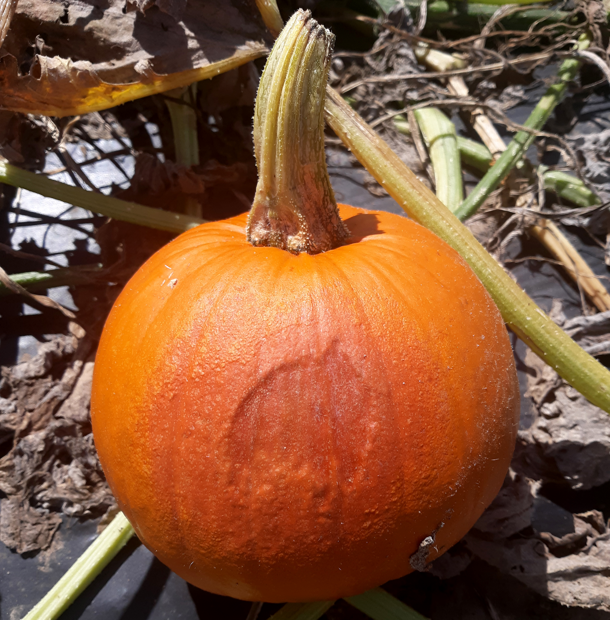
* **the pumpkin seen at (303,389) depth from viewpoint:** 24.3 centimeters
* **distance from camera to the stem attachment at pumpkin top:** 27.0 centimeters
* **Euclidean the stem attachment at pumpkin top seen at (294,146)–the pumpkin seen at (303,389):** 10.1 centimeters
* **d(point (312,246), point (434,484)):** 11.1 centimeters
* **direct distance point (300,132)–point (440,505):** 16.0 centimeters
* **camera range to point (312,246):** 28.5 centimeters
